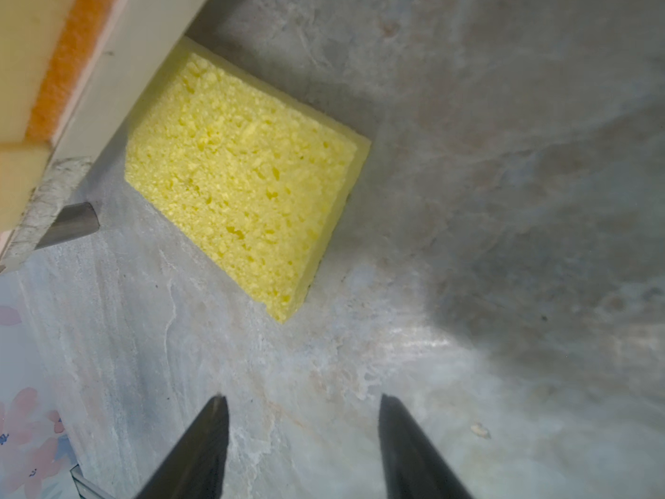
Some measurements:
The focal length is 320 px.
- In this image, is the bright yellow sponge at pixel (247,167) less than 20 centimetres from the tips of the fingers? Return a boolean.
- true
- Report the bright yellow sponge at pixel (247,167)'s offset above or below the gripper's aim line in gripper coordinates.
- 5.3 centimetres up
